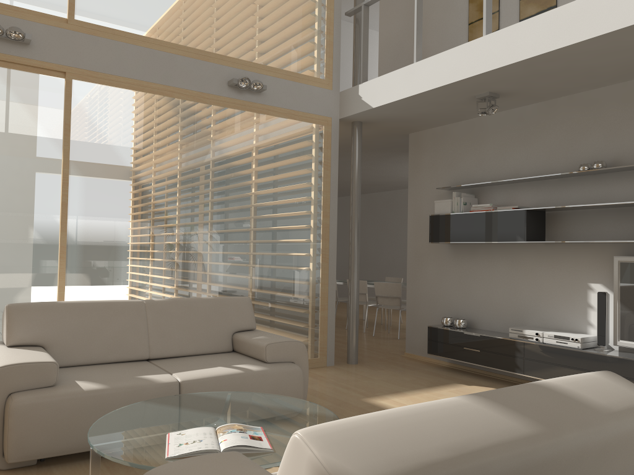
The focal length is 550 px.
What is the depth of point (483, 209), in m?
5.486
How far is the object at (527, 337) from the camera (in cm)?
504.7
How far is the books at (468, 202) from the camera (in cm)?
573.7
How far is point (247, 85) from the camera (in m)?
5.263
